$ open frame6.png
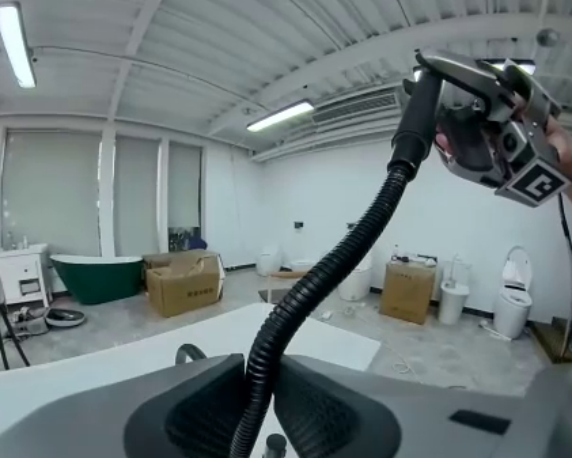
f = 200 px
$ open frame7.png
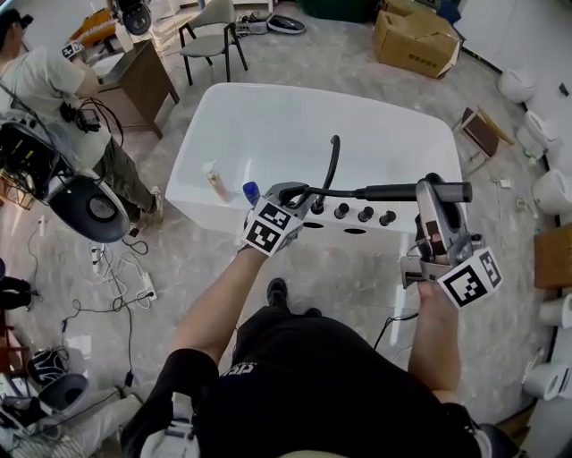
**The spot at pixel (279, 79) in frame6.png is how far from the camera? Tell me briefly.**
Its depth is about 240 cm.

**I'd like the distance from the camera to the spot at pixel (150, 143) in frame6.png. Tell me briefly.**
310 cm, roughly.

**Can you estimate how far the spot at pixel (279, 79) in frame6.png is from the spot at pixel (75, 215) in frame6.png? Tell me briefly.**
It comes to 350 cm.

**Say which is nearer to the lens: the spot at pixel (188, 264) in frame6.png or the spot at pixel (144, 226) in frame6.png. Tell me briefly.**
The spot at pixel (188, 264) in frame6.png, I think.

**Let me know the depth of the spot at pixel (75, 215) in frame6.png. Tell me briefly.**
219 cm, roughly.

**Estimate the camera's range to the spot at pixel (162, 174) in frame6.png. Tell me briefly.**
Looks like 324 cm.

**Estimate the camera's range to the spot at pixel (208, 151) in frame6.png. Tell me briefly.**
It's 387 cm away.

